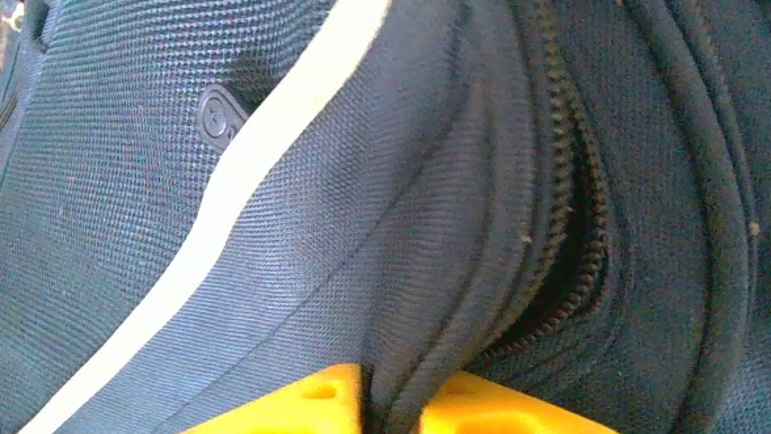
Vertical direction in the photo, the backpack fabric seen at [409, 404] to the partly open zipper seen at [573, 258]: up.
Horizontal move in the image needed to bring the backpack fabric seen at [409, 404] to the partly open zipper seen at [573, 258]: right.
